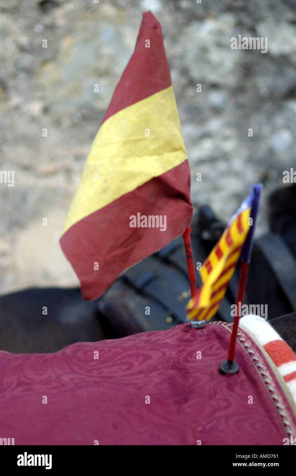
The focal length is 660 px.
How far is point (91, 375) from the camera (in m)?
0.648
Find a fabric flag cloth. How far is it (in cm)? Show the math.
Location: (131, 173)
Edge pixels: (100, 295), (157, 21)
Apparent span = sqrt((157 - 100)^2 + (295 - 21)^2) = 280 px
Physical span ≈ 28.7 cm
Depth = focal length * physical span / apparent span = 660 * 28.7 / 280 = 67.7 cm
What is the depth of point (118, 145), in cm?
67.5
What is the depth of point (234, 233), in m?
0.574
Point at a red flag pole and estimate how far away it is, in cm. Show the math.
Location: (239, 298)
Edge pixels: (227, 373), (245, 263)
Apparent span = sqrt((245 - 227)^2 + (373 - 263)^2) = 111 px
Physical span ≈ 10.4 cm
Depth = focal length * physical span / apparent span = 660 * 10.4 / 111 = 61.8 cm
